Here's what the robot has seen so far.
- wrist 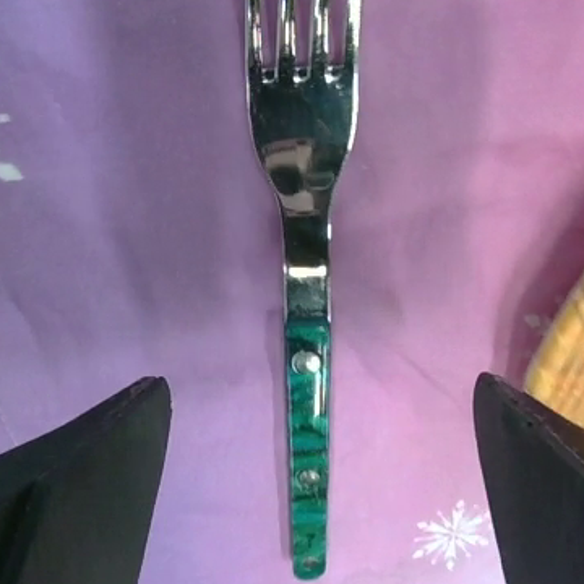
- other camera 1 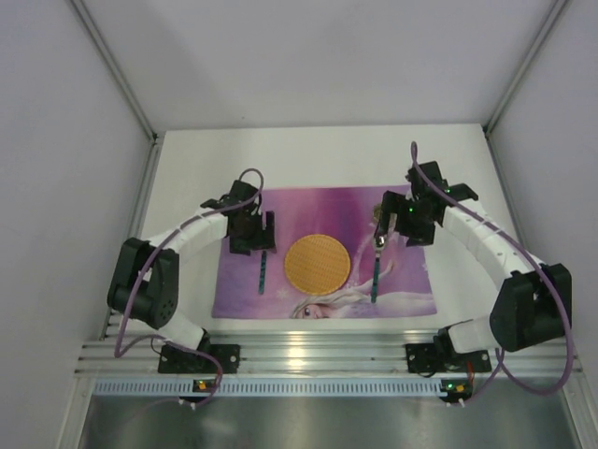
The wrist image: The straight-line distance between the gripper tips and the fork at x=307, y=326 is 22 mm.
